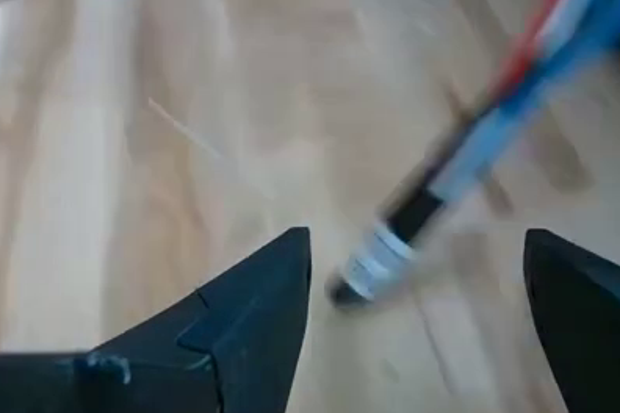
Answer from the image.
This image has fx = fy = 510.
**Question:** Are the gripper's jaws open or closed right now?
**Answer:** They are open.

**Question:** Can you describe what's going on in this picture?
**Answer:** Two dark gripper fingers reach in from the bottom of the view over a pale, wood-patterned surface. A blurry, slanted stick-like object with blue, red, black and white parts extends down from the upper right, with its dark tip between the fingers.

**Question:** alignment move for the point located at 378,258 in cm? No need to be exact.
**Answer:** left by 1 cm, then down by 1 cm

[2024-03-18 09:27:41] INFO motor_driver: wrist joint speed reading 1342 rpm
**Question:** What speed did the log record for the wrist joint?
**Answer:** The log recorded a wrist joint speed of 1342 rpm.

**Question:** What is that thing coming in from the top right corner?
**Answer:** It's a blurry, long, thin object, perhaps a pen or marker, with blue, red, black and white sections.

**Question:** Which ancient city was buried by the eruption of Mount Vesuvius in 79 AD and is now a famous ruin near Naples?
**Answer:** Pompeii was buried by that eruption.

